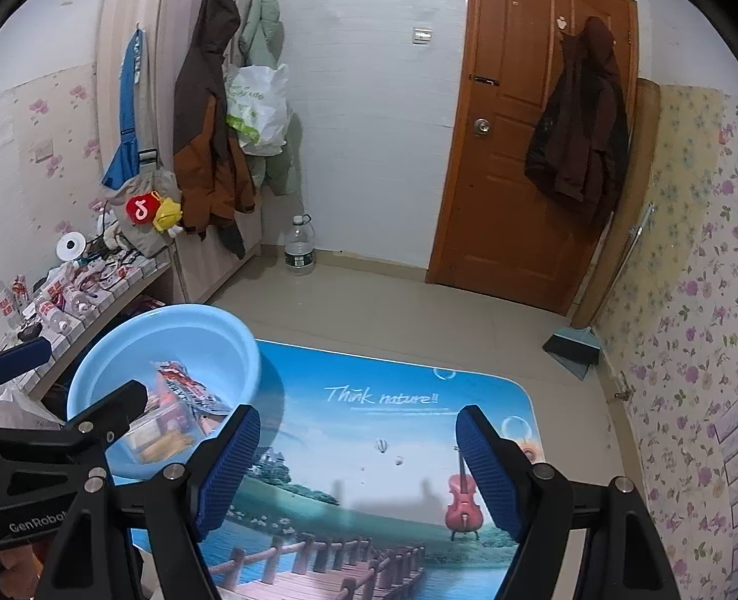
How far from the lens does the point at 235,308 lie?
140.0cm

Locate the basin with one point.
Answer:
(195, 332)

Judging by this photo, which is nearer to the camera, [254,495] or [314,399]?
[254,495]

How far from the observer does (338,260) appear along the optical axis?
5.746 ft

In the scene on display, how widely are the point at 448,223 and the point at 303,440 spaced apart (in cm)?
138.7

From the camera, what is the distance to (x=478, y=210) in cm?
143.1

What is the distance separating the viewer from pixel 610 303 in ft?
4.106

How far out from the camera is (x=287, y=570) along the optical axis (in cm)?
20.2

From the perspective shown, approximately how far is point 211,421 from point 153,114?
3.390ft

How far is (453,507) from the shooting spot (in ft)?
0.909

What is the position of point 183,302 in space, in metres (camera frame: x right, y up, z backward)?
(-0.801, 0.005, -1.165)

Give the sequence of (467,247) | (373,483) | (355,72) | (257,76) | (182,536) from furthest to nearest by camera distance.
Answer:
1. (467,247)
2. (355,72)
3. (257,76)
4. (373,483)
5. (182,536)

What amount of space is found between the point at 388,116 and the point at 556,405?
148.5cm

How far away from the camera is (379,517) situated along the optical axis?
0.265 meters

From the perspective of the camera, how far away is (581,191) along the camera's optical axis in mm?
1042

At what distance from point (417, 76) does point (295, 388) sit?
4.593 feet

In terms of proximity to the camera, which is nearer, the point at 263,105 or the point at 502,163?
the point at 263,105

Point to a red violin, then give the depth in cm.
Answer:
(463, 503), 28.2 cm

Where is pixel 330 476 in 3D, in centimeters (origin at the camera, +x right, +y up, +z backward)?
(-4.2, -19.5, -30.2)
